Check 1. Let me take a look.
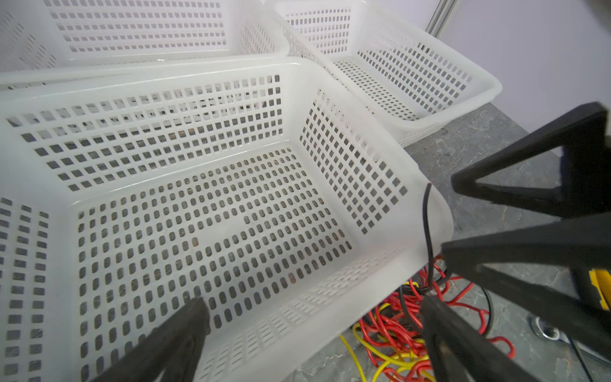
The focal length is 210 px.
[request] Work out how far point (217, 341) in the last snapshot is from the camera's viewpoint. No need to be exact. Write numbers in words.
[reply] Nineteen centimetres
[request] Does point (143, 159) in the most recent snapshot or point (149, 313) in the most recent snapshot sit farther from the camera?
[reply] Point (143, 159) in the most recent snapshot
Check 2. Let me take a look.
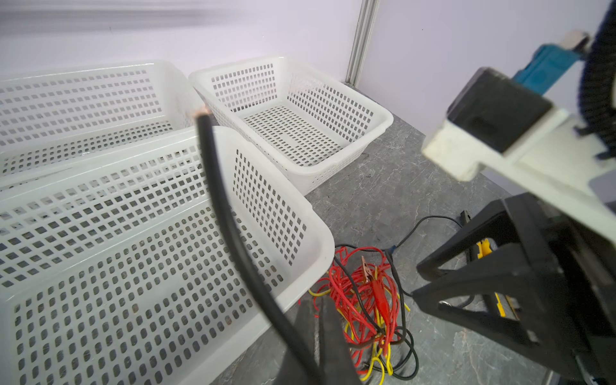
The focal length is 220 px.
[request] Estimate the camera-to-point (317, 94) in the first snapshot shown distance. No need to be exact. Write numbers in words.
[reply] Twenty-seven centimetres
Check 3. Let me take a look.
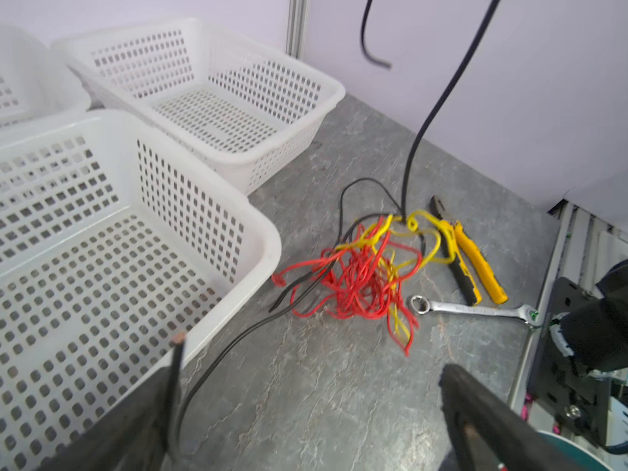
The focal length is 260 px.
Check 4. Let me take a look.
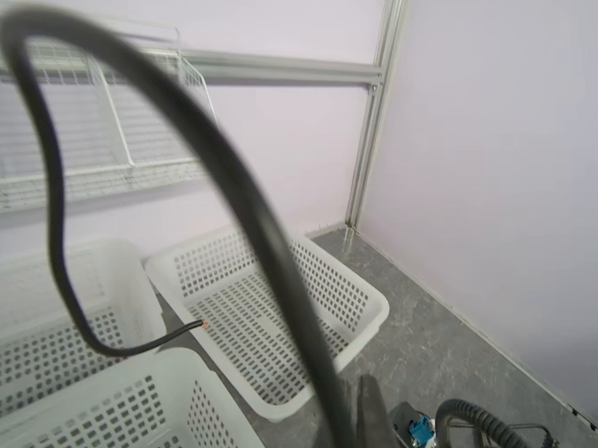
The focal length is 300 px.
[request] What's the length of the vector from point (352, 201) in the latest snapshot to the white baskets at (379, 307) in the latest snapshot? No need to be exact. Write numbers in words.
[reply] Forty-three centimetres
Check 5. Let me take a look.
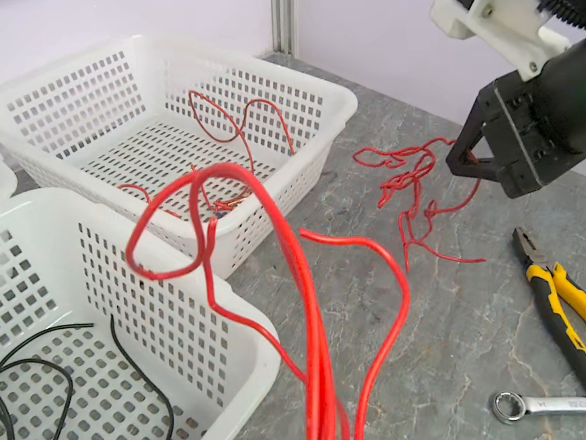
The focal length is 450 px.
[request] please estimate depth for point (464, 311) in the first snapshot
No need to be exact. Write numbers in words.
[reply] Twenty-four centimetres
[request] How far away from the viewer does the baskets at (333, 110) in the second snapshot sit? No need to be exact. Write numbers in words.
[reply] Fifty-one centimetres
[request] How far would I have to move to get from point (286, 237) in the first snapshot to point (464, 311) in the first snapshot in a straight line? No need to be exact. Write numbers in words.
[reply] Twenty-one centimetres
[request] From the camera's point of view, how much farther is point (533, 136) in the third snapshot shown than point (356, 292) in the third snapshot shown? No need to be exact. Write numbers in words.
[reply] Twenty-three centimetres
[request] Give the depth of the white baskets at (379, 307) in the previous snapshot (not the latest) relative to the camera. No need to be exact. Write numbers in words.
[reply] Forty-nine centimetres
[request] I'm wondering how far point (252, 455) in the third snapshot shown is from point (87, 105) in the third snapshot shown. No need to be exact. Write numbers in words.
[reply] Thirty-six centimetres
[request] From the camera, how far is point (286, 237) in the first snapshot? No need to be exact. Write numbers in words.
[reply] Twenty-five centimetres
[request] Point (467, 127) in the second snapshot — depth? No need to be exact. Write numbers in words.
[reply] Ten centimetres
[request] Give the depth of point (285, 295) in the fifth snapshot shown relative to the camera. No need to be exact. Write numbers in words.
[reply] Forty-three centimetres
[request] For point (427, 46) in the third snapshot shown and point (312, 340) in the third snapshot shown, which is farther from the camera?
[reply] Point (427, 46) in the third snapshot shown
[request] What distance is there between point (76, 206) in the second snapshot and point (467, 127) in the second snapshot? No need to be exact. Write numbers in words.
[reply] Thirty-nine centimetres
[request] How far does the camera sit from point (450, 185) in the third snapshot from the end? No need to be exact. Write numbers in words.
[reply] Forty-nine centimetres
